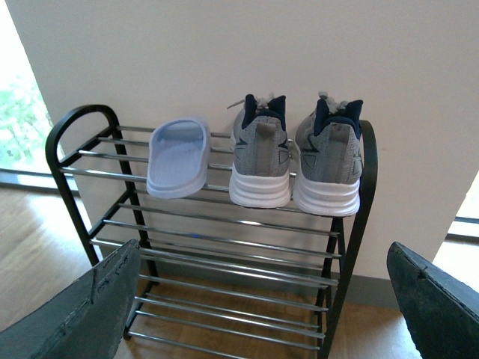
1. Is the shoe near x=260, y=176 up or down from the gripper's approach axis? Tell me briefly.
The gripper should go down.
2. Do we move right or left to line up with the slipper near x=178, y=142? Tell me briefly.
The slipper near x=178, y=142? left.
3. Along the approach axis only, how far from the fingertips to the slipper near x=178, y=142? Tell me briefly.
That'd be 385 millimetres.
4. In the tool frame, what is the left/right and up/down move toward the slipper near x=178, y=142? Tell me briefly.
Move the gripper 110 millimetres left and 120 millimetres down.
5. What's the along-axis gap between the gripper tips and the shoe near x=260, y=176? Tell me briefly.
That'd be 251 millimetres.
